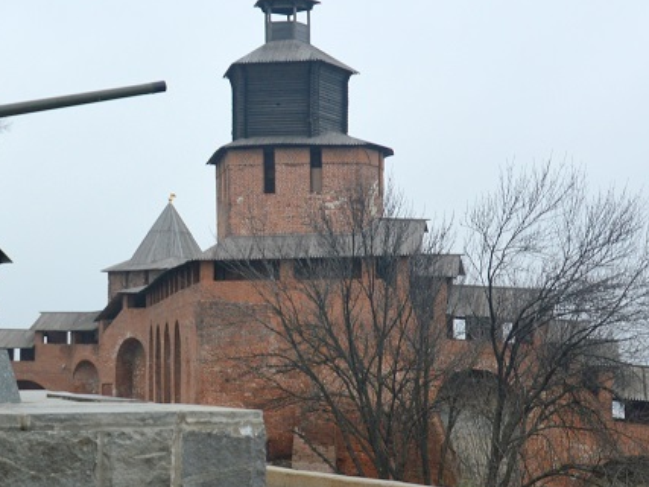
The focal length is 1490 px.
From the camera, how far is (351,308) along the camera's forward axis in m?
41.5

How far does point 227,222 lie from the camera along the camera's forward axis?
56.2m

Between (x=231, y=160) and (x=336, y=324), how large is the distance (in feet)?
51.8

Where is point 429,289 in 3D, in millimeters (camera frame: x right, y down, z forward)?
(2669, 1192, 39510)

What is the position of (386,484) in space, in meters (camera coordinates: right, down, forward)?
(0.67, 2.68, 16.99)

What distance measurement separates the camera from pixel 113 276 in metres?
68.6

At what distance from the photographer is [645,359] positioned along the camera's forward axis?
125 feet

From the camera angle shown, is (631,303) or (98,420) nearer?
(98,420)

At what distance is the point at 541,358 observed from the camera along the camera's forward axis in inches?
1461

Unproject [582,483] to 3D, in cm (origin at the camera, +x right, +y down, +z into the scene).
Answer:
(595, 558, 3627)

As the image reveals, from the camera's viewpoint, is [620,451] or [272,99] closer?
[620,451]

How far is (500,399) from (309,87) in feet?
73.1

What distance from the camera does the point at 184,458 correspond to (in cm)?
881

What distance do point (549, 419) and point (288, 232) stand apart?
60.8 ft

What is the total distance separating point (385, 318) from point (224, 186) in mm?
19033

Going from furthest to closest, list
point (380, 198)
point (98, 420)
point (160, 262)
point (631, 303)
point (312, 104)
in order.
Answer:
point (160, 262), point (312, 104), point (380, 198), point (631, 303), point (98, 420)

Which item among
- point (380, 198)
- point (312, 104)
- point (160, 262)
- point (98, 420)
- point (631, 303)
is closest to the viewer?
point (98, 420)

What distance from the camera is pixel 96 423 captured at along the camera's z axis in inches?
335

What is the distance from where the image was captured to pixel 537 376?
36942 millimetres

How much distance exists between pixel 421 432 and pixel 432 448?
432cm

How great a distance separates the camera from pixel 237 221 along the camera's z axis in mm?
55348

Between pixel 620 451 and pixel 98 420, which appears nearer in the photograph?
pixel 98 420

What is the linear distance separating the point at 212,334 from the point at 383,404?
19.1 ft
